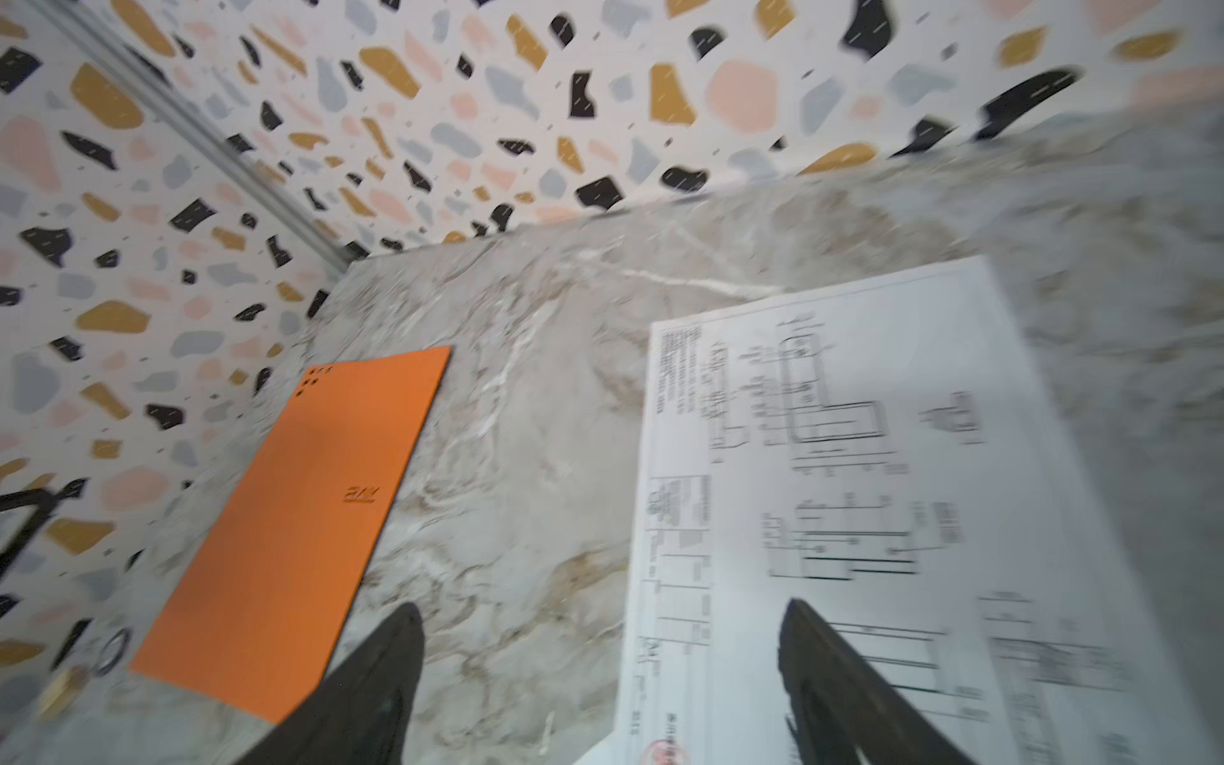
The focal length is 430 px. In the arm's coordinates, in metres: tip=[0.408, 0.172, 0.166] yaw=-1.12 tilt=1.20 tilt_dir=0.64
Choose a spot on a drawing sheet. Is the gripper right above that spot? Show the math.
Drawing sheet: at (860, 471)
Spot straight below the gripper: (738, 689)
Error right in the picture: about 0.081 m
Error up in the picture: about 0.084 m
Picture right, in the arm's axes = (cos(yaw), sin(yaw)) = (cos(-1.12), sin(-1.12)) = (0.436, -0.900)
Picture up, in the arm's axes = (-sin(yaw), cos(yaw)) = (0.900, 0.436)
Move = error right * picture right + error up * picture up = 0.081 * (0.436, -0.900) + 0.084 * (0.900, 0.436) = (0.111, -0.036) m
New position = tip + move = (0.408, 0.172) + (0.111, -0.036) = (0.519, 0.136) m
Distance to move = sqrt(0.111^2 + (-0.036)^2) = 0.117 m
Lined up (within 0.02 m)? 0.117 >= 0.02, so no
